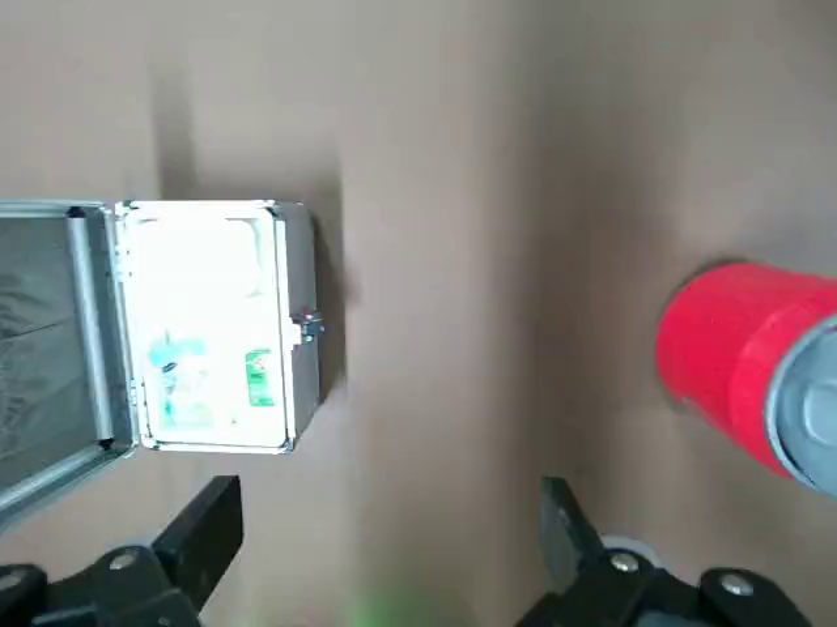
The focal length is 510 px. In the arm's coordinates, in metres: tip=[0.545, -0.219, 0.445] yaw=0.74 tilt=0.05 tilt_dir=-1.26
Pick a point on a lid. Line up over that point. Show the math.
Lid: at (803, 388)
Going straight down, the gripper lands at: (428, 297)
Gap right in the image ≈ 0.299 m
Gap up in the image ≈ -0.045 m
Image right, in the arm's axes = (cos(yaw), sin(yaw)) = (cos(0.74), sin(0.74)) = (0.738, 0.674)
Image up, in the arm's axes = (-sin(yaw), cos(yaw)) = (-0.674, 0.738)
Move = gap right * image right + gap up * image up = 0.299 * (0.738, 0.674) + (-0.045) * (-0.674, 0.738) = (0.251, 0.168) m
New position = tip + move = (0.545, -0.219) + (0.251, 0.168) = (0.796, -0.051) m
Distance to move = sqrt(0.251^2 + 0.168^2) = 0.302 m
Already lined up (within 0.02 m)? 0.302 >= 0.02, so no
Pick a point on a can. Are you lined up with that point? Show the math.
Can: at (746, 349)
Going straight down, the gripper lands at: (428, 297)
Gap right in the image ≈ 0.272 m
Gap up in the image ≈ -0.022 m
Image right, in the arm's axes = (cos(yaw), sin(yaw)) = (cos(0.74), sin(0.74)) = (0.738, 0.674)
Image up, in the arm's axes = (-sin(yaw), cos(yaw)) = (-0.674, 0.738)
Move = gap right * image right + gap up * image up = 0.272 * (0.738, 0.674) + (-0.022) * (-0.674, 0.738) = (0.216, 0.167) m
New position = tip + move = (0.545, -0.219) + (0.216, 0.167) = (0.761, -0.052) m
Distance to move = sqrt(0.216^2 + 0.167^2) = 0.273 m
Lined up (within 0.02 m)? 0.273 >= 0.02, so no
